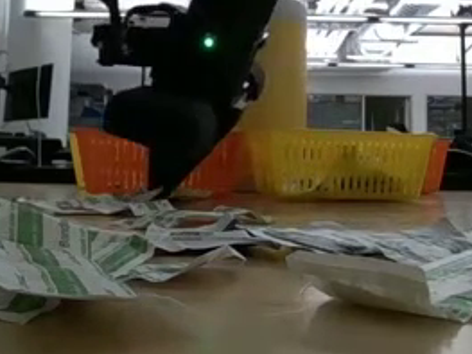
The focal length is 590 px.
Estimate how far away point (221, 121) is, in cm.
46.0
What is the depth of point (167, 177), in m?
0.431
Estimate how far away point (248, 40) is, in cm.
39.1
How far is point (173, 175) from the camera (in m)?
0.428
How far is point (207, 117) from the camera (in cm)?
37.0
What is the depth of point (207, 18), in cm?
39.1
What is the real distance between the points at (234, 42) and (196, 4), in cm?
3.6
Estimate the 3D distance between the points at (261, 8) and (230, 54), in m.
0.037
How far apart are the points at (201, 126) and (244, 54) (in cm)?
7.1
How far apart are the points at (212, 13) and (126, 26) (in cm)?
5.9
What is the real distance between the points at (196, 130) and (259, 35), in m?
0.092
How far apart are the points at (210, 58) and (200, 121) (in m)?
0.057
